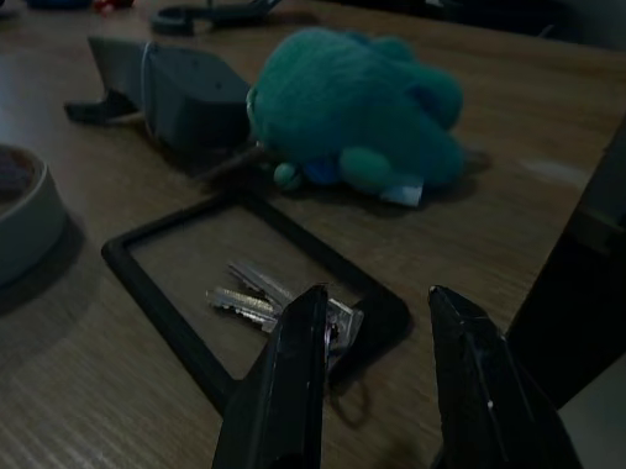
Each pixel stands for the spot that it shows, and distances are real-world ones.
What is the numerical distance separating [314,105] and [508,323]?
117 millimetres

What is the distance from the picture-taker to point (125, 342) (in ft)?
0.532

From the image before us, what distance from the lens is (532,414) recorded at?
2.74 inches

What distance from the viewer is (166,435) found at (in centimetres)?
13.5

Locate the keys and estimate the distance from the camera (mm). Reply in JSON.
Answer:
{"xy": [268, 306], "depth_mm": 171}

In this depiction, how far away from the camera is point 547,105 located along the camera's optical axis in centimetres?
31.4

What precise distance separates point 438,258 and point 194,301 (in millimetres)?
94

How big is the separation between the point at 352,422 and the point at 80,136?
0.233 metres

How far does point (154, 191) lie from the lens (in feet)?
0.776

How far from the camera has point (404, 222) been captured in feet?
0.692

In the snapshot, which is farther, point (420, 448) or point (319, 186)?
point (319, 186)

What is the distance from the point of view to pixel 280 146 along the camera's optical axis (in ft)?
0.724

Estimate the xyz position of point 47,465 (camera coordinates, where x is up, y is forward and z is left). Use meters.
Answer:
(-0.059, 0.128, 0.068)

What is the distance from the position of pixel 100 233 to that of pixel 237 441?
164mm

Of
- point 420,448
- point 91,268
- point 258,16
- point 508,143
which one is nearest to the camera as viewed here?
point 420,448

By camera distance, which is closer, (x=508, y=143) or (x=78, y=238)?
(x=78, y=238)

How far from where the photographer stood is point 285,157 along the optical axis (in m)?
0.225

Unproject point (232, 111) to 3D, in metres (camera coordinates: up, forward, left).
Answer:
(0.059, 0.241, 0.038)
